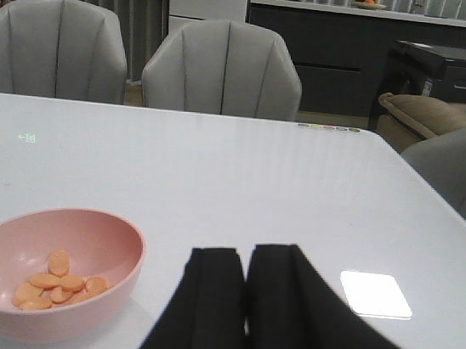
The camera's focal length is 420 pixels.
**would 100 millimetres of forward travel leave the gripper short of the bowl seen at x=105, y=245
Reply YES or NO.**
YES

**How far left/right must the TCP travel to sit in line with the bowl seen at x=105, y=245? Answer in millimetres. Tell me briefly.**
Probably 127 millimetres left.

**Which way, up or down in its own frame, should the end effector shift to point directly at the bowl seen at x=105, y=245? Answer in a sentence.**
It's down in the gripper's frame.

